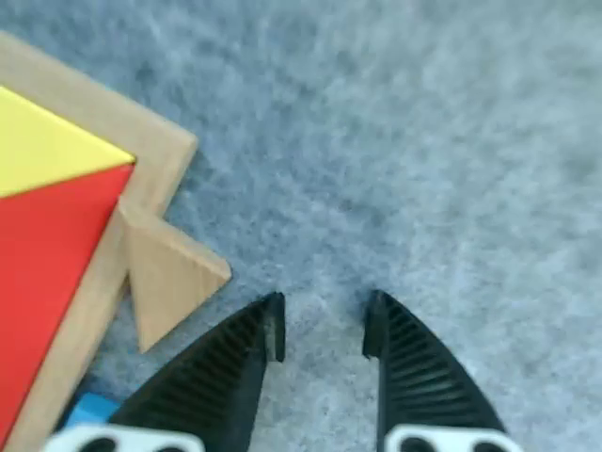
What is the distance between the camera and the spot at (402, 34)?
10.4 centimeters
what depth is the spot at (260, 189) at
11.2 centimeters
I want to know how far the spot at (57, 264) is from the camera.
10.5 centimeters
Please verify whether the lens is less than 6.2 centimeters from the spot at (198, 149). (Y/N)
N
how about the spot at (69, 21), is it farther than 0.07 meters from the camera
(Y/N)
Y
